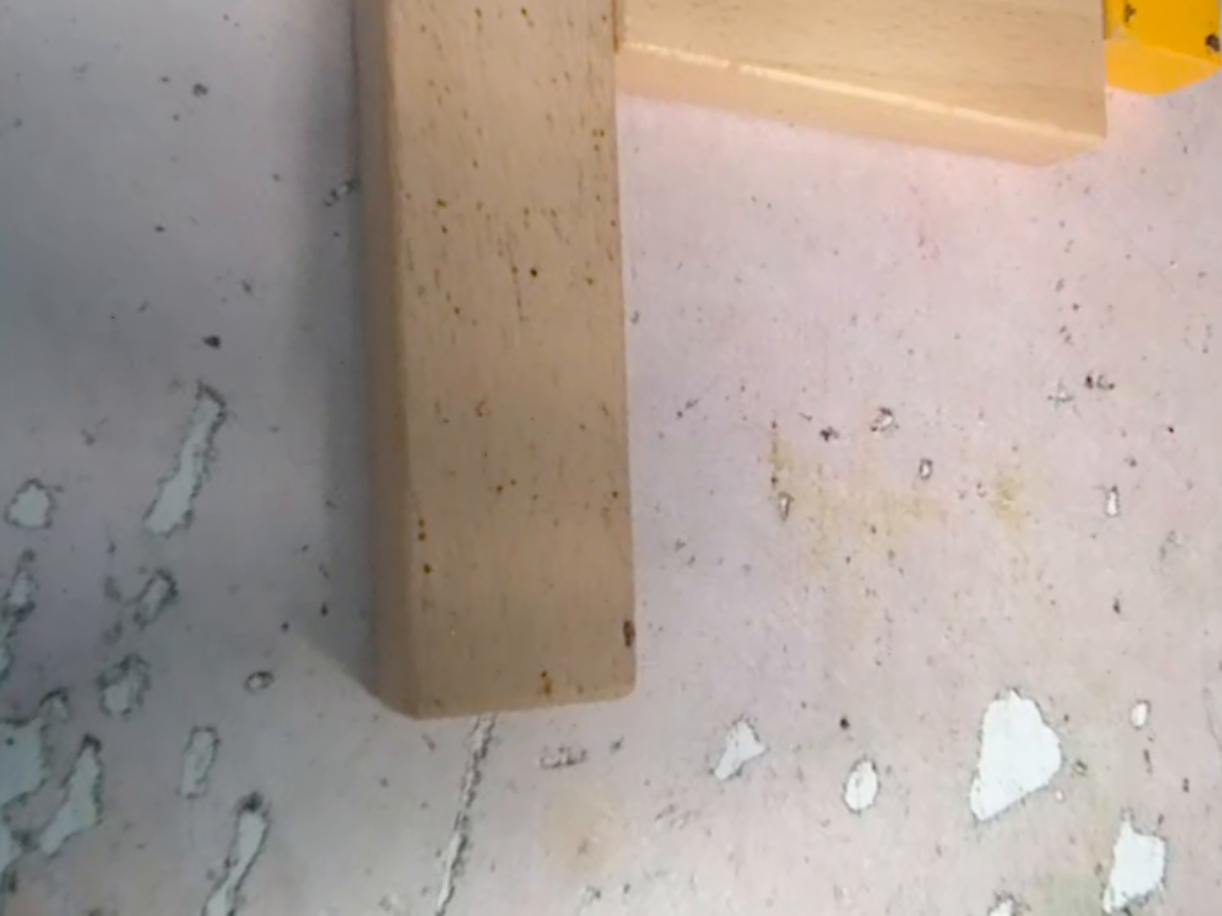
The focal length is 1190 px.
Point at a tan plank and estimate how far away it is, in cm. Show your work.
Pixel: (504, 614)
Endpoints: (368, 305), (620, 297)
Size in pixels = √((620 - 368)² + (305 - 297)²) = 252 px
Physical size ≈ 3.0 cm
Distance from the camera = focal length × physical size / size in pixels = 1190 × 3.0 / 252 = 14.2 cm
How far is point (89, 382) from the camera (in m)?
0.129
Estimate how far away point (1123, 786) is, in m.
0.208
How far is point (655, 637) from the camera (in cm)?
16.2
